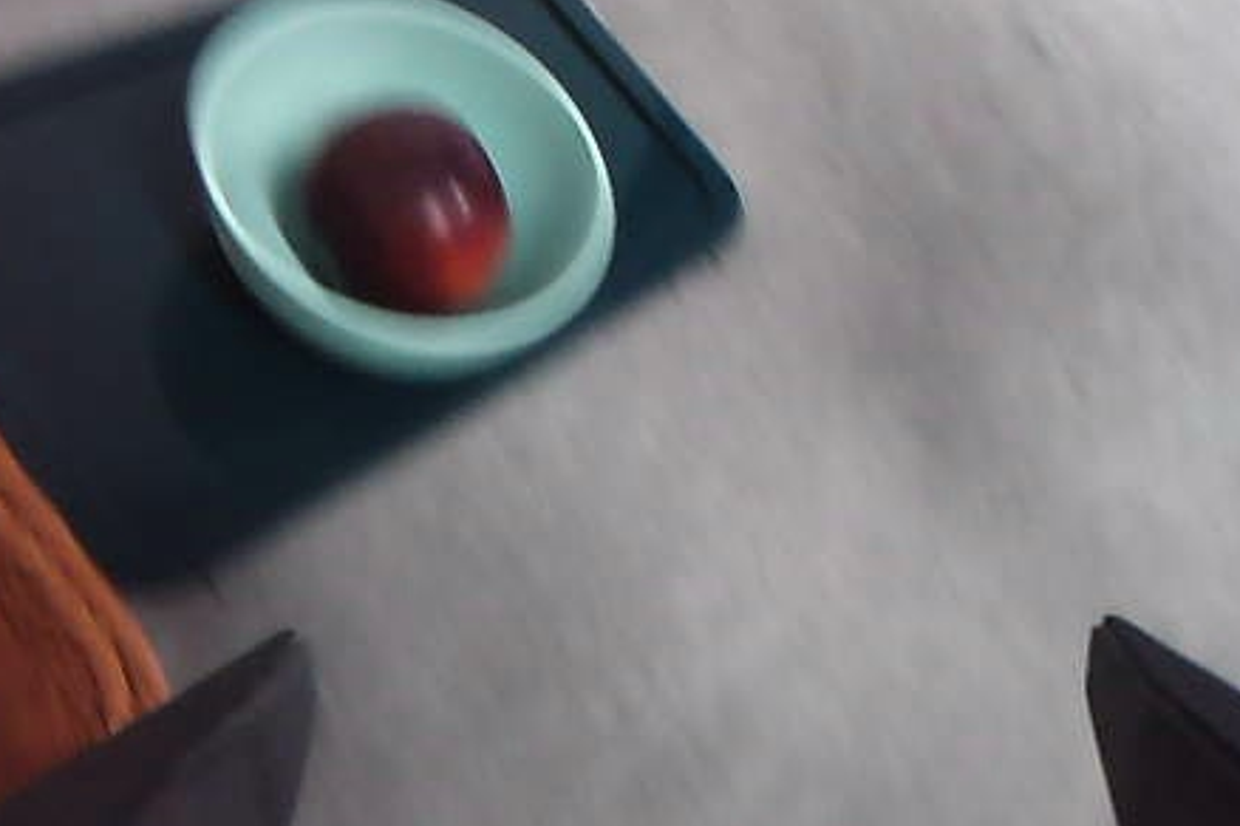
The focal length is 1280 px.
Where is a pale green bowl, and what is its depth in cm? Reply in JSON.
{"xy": [310, 55], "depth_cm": 40.6}
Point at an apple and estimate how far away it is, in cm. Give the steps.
Location: (406, 188)
Endpoints: (362, 120), (463, 307)
Span in pixels = sqrt((463 - 362)^2 + (307 - 120)^2) = 213 px
Real span ≈ 6.3 cm
Depth = focal length * real span / span in pixels = 1280 * 6.3 / 213 = 37.9 cm
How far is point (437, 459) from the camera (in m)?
0.399
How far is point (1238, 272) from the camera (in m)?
0.624
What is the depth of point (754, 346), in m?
0.474
